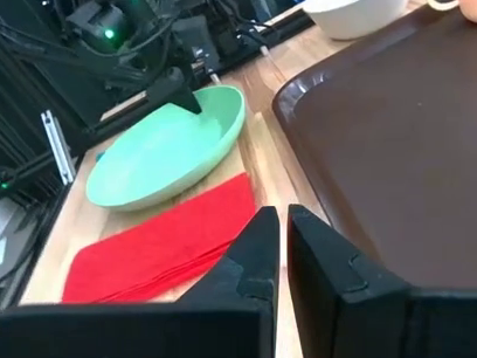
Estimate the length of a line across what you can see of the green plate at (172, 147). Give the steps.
Real size ≈ 24.2 cm
Edges: (90, 201), (244, 103)
Apparent size = √((244 − 90)² + (201 − 103)²) = 183 px
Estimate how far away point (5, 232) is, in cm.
306.7
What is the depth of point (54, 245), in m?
0.525
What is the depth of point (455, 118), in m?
0.341
